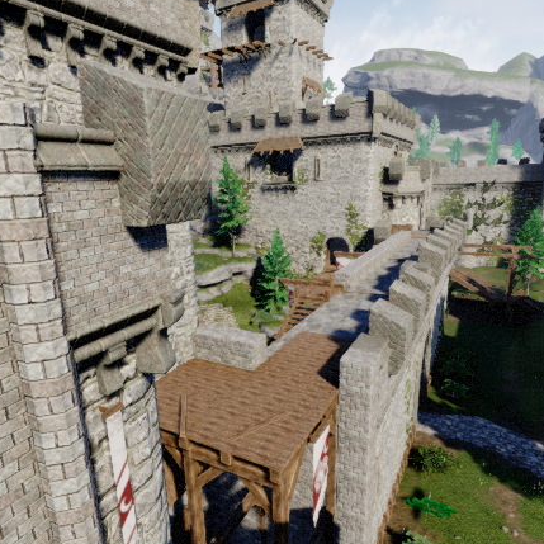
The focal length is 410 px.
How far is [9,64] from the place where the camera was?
843 cm

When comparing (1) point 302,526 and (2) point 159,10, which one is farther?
(1) point 302,526

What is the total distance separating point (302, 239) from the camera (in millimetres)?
45972

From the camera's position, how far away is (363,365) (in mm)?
11852

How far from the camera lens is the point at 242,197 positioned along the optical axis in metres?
45.2

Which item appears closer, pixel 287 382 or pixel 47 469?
pixel 47 469

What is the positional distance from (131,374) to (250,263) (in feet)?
120

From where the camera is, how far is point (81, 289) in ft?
17.1

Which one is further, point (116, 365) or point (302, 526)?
point (302, 526)

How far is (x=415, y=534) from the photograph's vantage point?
17.4 metres

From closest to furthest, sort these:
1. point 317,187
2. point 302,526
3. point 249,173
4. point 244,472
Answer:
point 244,472 < point 302,526 < point 317,187 < point 249,173

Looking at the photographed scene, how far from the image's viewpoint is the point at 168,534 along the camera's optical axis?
26.8 feet

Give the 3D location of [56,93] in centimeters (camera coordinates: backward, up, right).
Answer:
(-940, 416, -506)

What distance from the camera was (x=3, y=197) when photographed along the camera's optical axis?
4.29m

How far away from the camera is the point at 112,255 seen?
565 centimetres

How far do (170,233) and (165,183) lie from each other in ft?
25.9

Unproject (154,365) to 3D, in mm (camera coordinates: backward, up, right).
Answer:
(-6808, -1626, -2045)

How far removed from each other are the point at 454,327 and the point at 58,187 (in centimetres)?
4654

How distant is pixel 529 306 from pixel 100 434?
49.2 m

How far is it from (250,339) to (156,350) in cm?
737

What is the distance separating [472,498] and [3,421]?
924 inches

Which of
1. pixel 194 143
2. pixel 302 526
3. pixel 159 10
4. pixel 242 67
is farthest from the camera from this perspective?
pixel 242 67

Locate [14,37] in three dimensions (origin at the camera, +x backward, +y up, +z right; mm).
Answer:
(-8491, 4935, -5453)
